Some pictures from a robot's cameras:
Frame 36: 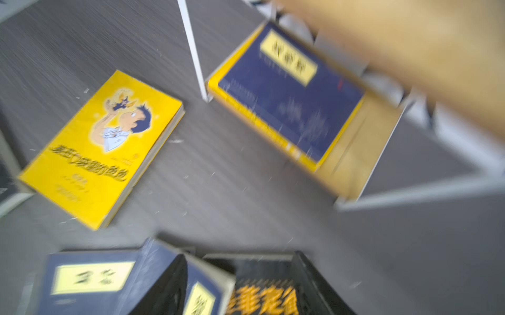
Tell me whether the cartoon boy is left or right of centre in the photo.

left

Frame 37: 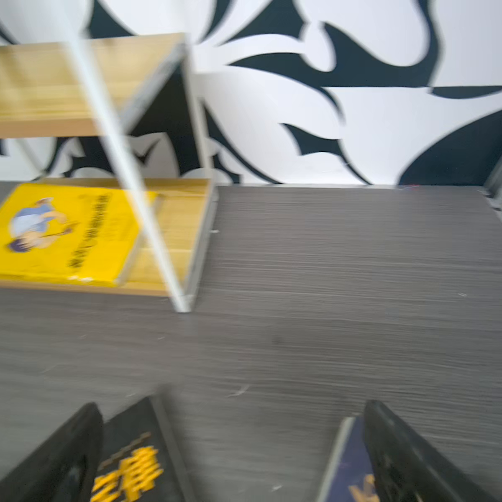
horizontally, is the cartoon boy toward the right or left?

left

